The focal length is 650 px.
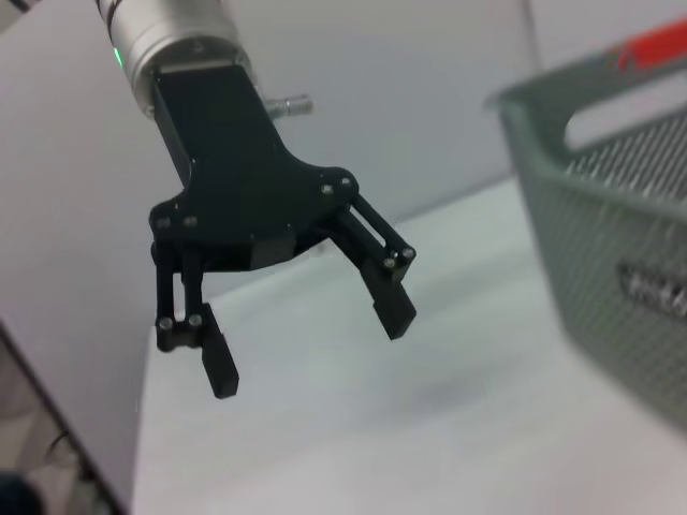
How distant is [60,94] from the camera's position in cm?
72.7

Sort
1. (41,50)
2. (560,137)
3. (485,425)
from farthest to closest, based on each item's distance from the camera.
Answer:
(41,50) → (560,137) → (485,425)

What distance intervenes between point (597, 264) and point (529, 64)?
1.689ft

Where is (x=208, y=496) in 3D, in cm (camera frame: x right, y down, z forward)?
(-10.0, 16.7, 46.3)

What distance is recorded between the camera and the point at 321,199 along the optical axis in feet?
0.983

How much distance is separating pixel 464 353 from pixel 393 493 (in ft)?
0.466

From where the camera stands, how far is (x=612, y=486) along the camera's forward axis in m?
0.348

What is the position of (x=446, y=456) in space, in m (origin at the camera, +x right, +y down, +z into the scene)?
(0.060, 0.124, 0.413)

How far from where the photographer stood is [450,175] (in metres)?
0.861

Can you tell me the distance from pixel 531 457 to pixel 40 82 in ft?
2.091

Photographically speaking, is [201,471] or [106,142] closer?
[201,471]

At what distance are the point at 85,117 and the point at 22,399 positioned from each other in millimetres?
2126

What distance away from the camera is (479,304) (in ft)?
1.862

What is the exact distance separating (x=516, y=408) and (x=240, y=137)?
0.835 feet

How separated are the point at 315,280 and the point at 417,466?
1.173ft

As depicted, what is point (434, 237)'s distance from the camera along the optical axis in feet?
2.430

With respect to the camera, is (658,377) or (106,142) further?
(106,142)

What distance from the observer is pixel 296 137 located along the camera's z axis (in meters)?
0.799

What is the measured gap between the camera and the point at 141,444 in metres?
0.562

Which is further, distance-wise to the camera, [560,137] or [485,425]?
[560,137]

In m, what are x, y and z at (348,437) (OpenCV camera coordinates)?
(-0.001, 0.126, 0.465)

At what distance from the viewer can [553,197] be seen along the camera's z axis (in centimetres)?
40.8

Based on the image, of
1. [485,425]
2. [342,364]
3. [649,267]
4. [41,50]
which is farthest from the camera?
[41,50]
